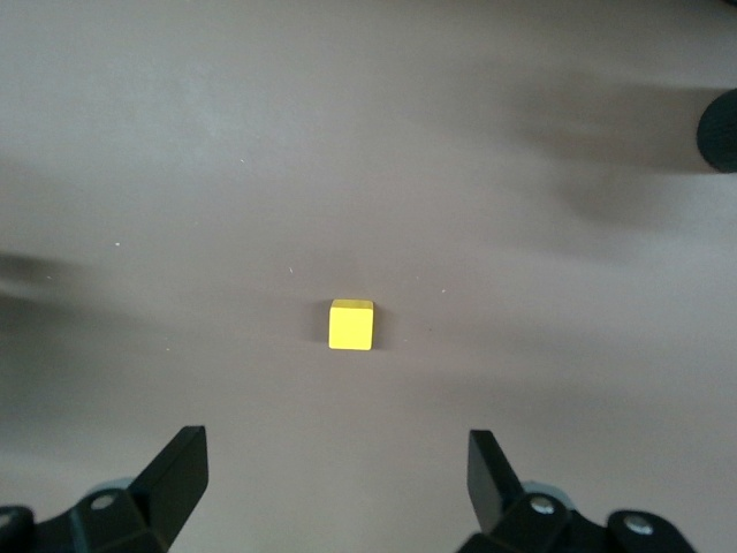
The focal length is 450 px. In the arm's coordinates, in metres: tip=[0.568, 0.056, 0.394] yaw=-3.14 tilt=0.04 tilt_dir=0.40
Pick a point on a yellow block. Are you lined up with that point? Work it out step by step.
Yellow block: pixel (351, 325)
Spot straight below the gripper: (370, 285)
Gap right in the picture ≈ -0.021 m
Gap up in the picture ≈ -0.040 m
Picture right, in the arm's axes = (cos(yaw), sin(yaw)) = (cos(-3.14), sin(-3.14)) = (-1.000, -0.002)
Picture up, in the arm's axes = (-sin(yaw), cos(yaw)) = (0.002, -1.000)
Move = gap right · picture right + gap up · picture up = -0.021 · (-1.000, -0.002) + (-0.040) · (0.002, -1.000) = (0.021, 0.040) m
Target = tip + move = (0.568, 0.056) + (0.021, 0.040) = (0.589, 0.096) m
Length of the move = √(0.021² + 0.040²) = 0.045 m
Lined up (within 0.02 m)? 0.045 ≥ 0.02, so no
